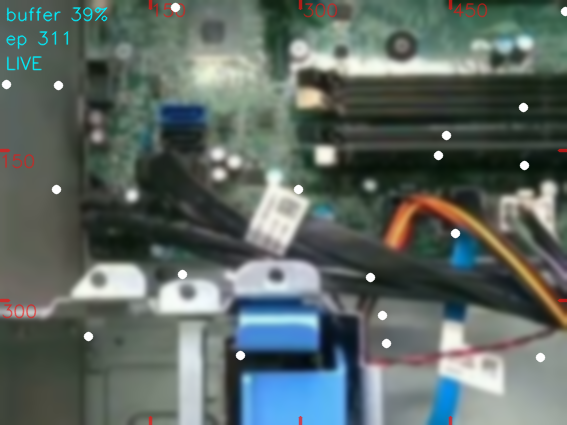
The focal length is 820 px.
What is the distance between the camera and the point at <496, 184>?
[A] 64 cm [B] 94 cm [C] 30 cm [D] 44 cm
[C]
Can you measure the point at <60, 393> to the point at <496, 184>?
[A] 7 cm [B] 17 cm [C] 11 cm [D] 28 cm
[B]
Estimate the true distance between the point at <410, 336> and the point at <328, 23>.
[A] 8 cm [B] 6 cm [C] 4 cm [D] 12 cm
[D]
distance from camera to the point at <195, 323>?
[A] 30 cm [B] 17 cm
[B]
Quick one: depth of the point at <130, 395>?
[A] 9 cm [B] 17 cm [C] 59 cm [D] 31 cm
[D]
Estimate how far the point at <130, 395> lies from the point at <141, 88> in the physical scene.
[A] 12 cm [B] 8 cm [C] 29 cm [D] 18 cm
[A]
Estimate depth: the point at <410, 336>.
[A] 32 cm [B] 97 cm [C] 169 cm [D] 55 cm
[A]
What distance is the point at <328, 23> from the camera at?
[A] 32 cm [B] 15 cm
[A]
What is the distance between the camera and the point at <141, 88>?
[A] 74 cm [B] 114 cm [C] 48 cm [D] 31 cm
[D]
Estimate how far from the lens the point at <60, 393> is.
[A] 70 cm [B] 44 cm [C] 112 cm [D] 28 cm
[D]
